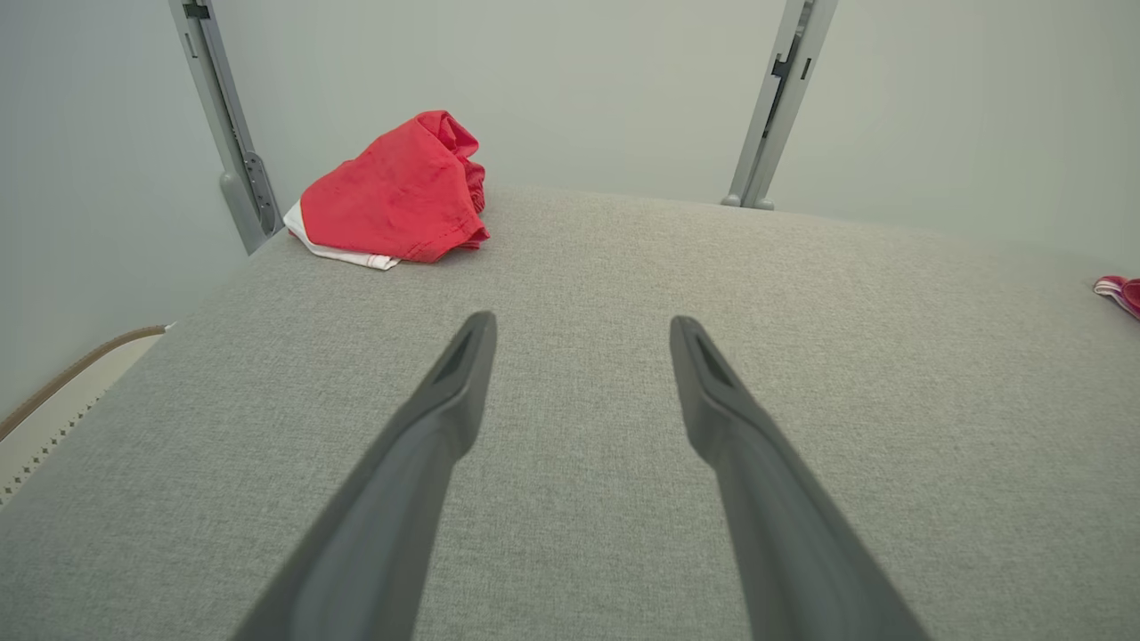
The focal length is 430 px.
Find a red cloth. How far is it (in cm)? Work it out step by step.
Location: (394, 206)
Edge pixels: (305, 225), (484, 170)
Span in the image = √((484 − 305)² + (225 − 170)²) = 187 px
Physical span ≈ 16.7 cm
Depth = focal length × physical span / span in the image = 430 × 16.7 / 187 = 38.4 cm
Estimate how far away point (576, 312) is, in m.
0.326
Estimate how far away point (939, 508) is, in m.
0.232
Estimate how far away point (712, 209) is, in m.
0.515
